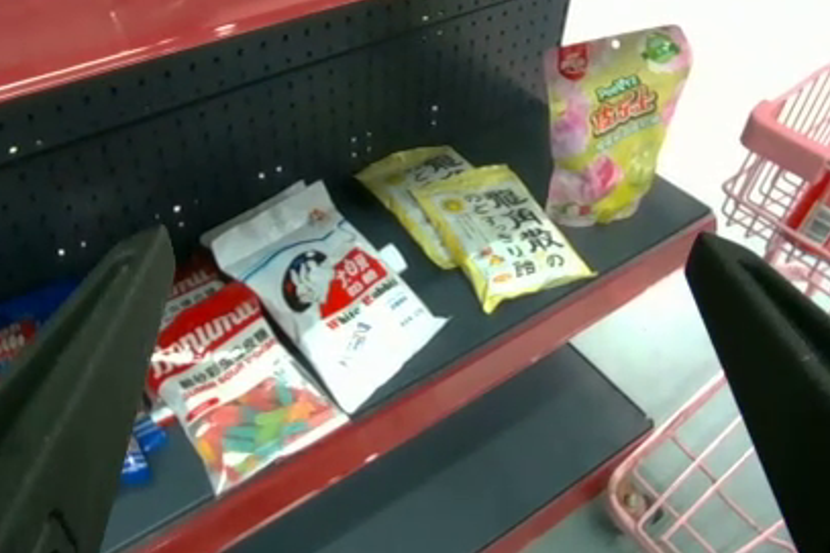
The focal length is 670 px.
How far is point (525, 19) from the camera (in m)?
0.825
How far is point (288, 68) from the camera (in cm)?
67.9
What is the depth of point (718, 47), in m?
2.390
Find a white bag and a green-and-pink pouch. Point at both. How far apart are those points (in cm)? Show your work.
White bag: pixel (325, 292), depth ~ 63.1 cm
Green-and-pink pouch: pixel (612, 119), depth ~ 68.9 cm
Gap in the image plane ~ 34.4 cm
Depth gap = 68.9 - 63.1 = 5.8 cm
Distance = sqrt(gap in the image plane**2 + depth gap**2) = sqrt(34.4**2 + 5.8**2) = 34.9 cm
